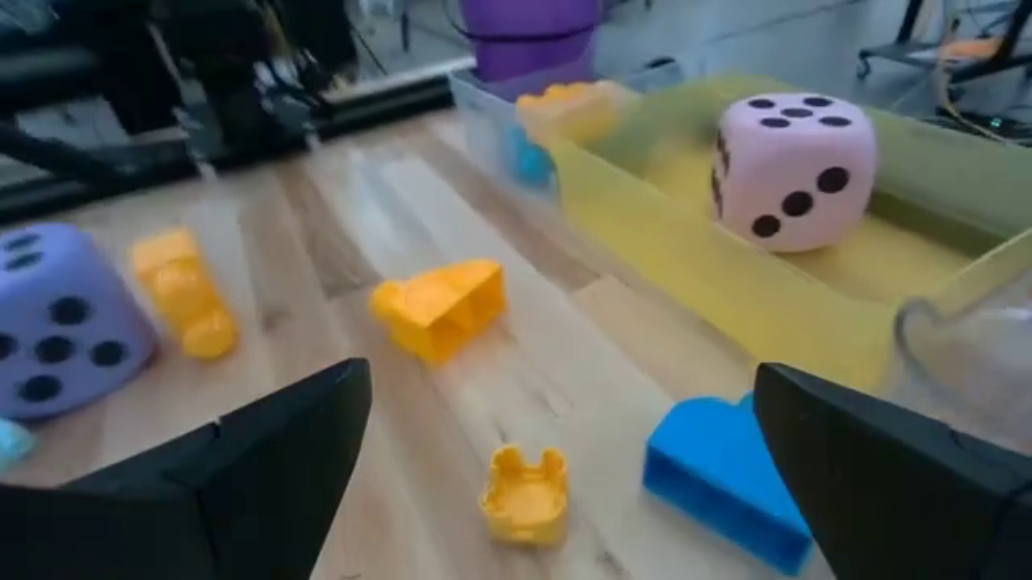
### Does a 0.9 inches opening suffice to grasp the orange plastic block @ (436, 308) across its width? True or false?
false

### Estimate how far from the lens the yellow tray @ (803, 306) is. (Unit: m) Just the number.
0.229

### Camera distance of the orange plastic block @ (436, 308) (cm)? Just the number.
28.3

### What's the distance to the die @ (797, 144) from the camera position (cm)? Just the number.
29.4

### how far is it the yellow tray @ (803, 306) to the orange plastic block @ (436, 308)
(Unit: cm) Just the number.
17.8

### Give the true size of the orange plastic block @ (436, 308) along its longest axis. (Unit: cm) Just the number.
6.8

